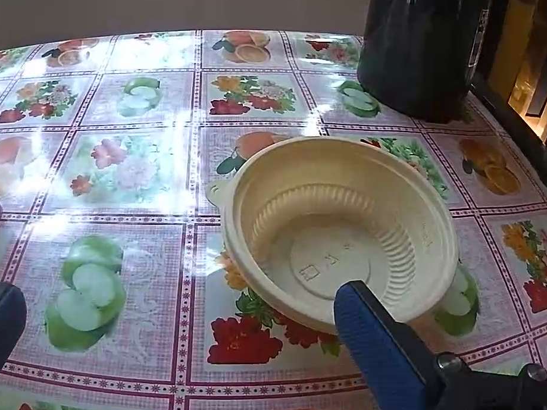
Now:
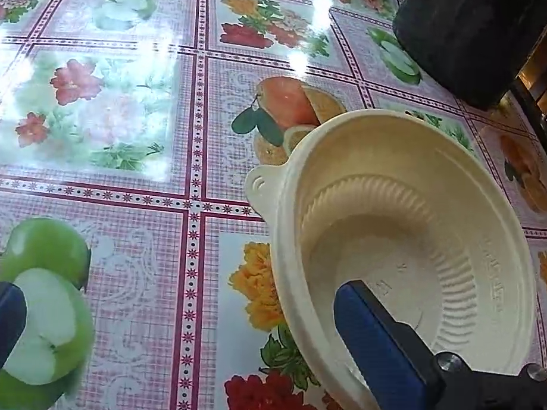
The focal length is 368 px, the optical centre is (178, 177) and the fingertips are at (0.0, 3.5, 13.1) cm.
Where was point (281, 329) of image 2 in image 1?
[250, 288]
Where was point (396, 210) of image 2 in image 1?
[340, 207]
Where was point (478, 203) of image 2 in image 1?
[407, 192]
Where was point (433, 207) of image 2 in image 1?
[370, 201]
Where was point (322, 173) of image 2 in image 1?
[268, 185]
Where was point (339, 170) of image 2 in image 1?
[284, 183]
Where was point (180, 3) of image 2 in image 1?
[180, 89]
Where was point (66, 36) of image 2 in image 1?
[99, 123]
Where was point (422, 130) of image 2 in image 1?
[349, 144]
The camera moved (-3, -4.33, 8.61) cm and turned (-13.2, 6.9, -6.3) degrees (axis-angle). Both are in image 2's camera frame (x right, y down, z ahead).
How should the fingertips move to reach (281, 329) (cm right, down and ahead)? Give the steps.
Match in image 1: (250, 288)
Lens distortion: noticeable, but triangulation still works here
With the camera's turn undone = (250, 288) rotated by (13.2, -6.9, 6.3) degrees = (195, 204)
Disparity in y = 204 - 329 = -125 px
Pixels from centre = 204 - 177 = 27 px
Depth = (focal length * move down - pixels from centre * move ahead) / disparity = (368 * (-4.33) - 27 * 8.61) / (-125) = (-1593.44 - 232.47) / (-125) = -1825.91 / (-125) = 14.6 cm
Right of the camera ~ 4.5 cm
Down from the camera ~ 6.6 cm
Offset = (right, down, depth) - fingertips = (4.5, 6.6, 14.6) - (0.0, 3.5, 13.1) = (4.5, 3.1, 1.5) cm
If I closed now, would that point be between the fingertips? no
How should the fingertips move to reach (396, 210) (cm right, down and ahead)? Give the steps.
Match in image 1: (340, 207)
Lens distortion: too large to triangulate
Estimated depth ~ 16.7 cm
Right of the camera ~ 11.4 cm
Down from the camera ~ 1.7 cm
Offset = (right, down, depth) - fingertips = (11.4, 1.7, 16.7) - (0.0, 3.5, 13.1) = (11.4, -1.8, 3.6) cm
If I closed now, would that point be between the fingertips? no
